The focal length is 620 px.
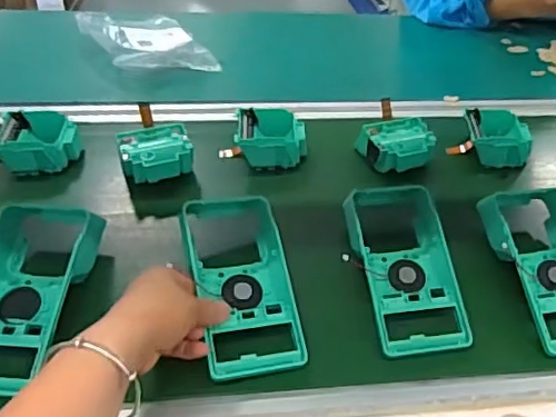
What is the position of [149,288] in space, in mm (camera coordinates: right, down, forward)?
(-90, 57, 452)

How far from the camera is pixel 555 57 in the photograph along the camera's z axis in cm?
96.5

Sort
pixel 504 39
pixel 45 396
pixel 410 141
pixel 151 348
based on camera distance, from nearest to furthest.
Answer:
pixel 45 396 → pixel 151 348 → pixel 410 141 → pixel 504 39

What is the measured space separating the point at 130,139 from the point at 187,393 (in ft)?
1.049

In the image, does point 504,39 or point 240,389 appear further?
point 504,39

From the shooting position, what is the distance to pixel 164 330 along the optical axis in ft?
1.451

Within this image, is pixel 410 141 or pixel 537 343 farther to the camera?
pixel 410 141

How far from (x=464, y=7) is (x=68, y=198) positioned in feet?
2.321

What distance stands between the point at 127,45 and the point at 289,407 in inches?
23.27

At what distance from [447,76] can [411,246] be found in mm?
502

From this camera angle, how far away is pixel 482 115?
0.763 metres

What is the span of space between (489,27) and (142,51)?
0.575m

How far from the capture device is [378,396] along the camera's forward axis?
48.7 cm

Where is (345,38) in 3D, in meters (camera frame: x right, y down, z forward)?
(0.130, -0.324, 1.190)

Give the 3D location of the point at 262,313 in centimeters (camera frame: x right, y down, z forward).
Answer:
(-1.2, 9.0, 53.6)

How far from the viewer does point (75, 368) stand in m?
0.371

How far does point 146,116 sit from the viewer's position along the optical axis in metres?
0.734

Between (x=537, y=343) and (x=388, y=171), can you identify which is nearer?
(x=537, y=343)

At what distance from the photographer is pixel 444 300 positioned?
0.542 meters

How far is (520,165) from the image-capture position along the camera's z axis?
0.721m

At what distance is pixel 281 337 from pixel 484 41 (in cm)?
73.5

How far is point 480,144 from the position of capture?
72.8 centimetres

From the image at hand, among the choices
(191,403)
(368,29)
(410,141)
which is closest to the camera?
(191,403)
